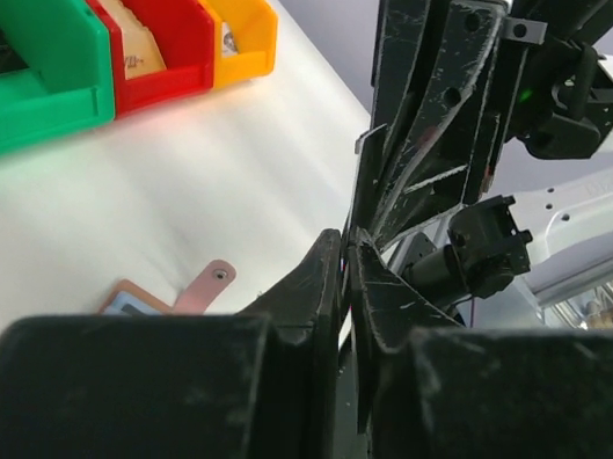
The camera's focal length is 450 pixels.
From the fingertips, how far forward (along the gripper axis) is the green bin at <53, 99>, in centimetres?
14 cm
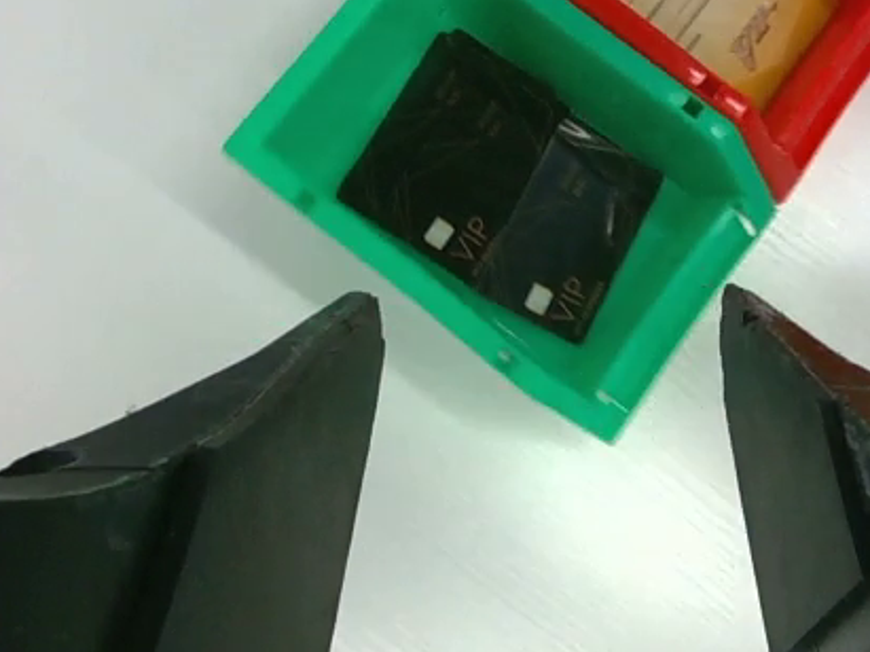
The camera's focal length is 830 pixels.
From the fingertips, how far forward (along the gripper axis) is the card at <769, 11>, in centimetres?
22 cm
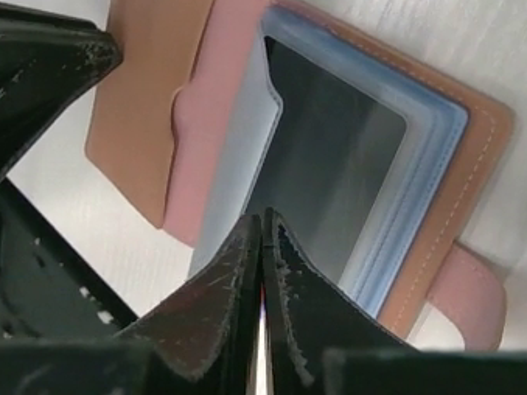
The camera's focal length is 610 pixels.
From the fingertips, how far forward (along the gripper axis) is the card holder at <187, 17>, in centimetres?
9 cm
